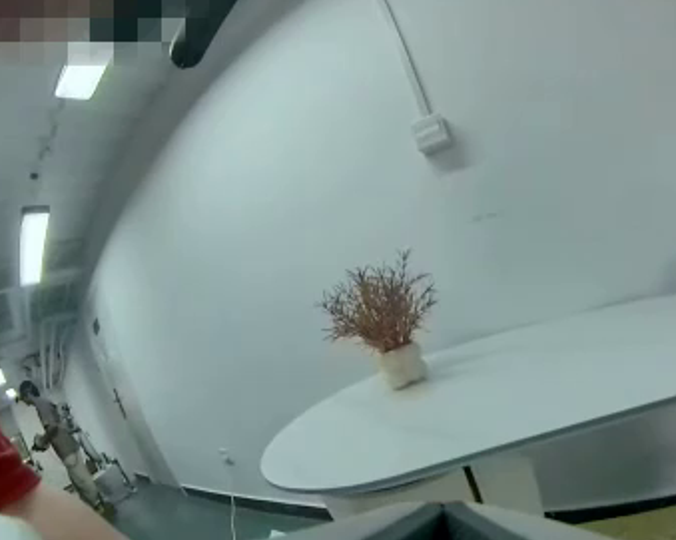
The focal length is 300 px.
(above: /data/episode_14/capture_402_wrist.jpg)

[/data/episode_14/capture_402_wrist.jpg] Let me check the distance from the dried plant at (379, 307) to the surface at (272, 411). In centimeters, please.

Approximately 104.0 centimeters.

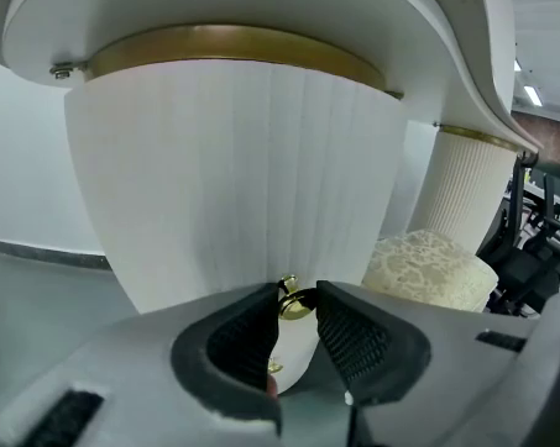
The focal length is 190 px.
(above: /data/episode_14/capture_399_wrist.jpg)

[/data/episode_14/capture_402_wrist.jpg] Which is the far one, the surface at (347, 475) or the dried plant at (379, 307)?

The dried plant at (379, 307).

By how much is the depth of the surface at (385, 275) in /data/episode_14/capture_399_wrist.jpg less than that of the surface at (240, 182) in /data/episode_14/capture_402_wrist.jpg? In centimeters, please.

101.1 centimeters.

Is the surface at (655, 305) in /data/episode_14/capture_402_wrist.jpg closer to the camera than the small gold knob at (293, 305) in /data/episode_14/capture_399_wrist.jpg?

No.

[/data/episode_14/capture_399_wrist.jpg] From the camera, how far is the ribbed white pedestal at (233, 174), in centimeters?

Approximately 7.7 centimeters.

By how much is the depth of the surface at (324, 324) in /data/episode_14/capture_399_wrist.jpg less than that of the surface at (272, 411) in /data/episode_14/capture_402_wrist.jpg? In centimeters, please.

123.7 centimeters.

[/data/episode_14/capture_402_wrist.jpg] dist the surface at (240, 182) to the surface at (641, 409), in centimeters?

Approximately 145.3 centimeters.

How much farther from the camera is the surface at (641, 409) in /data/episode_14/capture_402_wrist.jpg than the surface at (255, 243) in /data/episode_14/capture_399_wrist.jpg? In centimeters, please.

7.0 centimeters.

